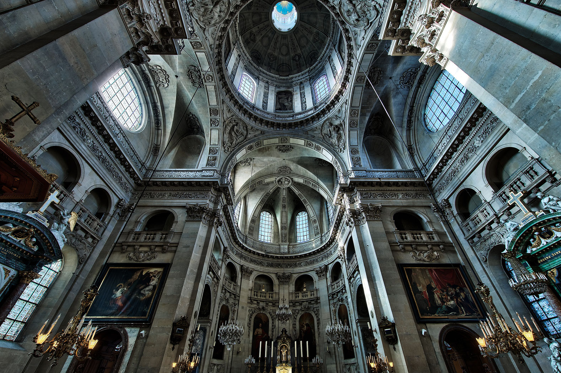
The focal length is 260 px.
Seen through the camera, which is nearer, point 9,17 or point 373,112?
point 9,17

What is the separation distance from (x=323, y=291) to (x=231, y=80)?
1789cm

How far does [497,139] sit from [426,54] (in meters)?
5.60

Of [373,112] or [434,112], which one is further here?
[373,112]

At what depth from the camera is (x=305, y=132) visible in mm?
20225

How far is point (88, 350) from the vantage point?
9.40m

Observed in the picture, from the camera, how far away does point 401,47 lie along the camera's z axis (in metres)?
10.2

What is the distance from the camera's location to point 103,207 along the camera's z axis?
1364 centimetres

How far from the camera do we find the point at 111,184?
13.6 m

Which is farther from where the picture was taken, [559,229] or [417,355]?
[417,355]

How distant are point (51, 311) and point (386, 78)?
71.5ft

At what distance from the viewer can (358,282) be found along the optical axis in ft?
52.5

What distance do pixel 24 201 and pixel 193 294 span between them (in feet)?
28.6

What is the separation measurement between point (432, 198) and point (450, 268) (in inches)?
174

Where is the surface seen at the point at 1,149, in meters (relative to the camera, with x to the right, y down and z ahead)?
(-4.65, -0.61, 4.35)

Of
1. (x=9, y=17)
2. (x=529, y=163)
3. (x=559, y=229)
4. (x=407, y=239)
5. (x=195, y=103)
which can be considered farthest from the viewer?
(x=195, y=103)

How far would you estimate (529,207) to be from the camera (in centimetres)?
963

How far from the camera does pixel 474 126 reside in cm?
1225

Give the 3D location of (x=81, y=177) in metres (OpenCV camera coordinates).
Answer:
(-8.98, -0.40, 11.73)

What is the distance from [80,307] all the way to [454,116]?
63.5ft

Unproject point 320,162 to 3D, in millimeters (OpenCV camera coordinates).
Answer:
(3864, -2297, 24021)

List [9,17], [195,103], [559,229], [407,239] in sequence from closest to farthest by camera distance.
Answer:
[9,17]
[559,229]
[407,239]
[195,103]

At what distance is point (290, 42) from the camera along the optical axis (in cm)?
2509
